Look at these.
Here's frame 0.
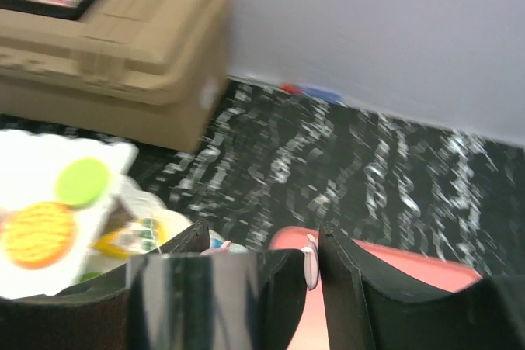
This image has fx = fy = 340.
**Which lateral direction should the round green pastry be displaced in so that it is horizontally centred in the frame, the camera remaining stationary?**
Right

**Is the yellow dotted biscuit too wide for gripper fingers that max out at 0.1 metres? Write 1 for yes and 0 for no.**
0

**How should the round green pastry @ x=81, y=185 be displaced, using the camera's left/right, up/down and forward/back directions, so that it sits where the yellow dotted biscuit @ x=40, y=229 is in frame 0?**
0.019 metres to the left, 0.031 metres down, 0.017 metres back

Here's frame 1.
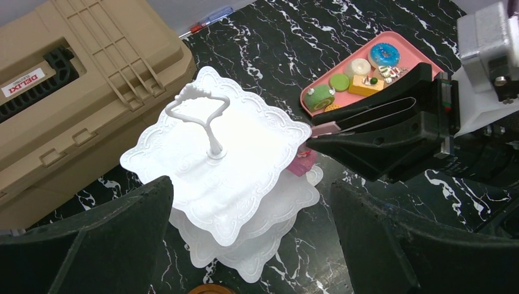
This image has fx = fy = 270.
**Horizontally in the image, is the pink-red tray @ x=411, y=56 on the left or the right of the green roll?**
Right

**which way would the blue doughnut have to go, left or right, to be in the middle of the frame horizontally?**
Left

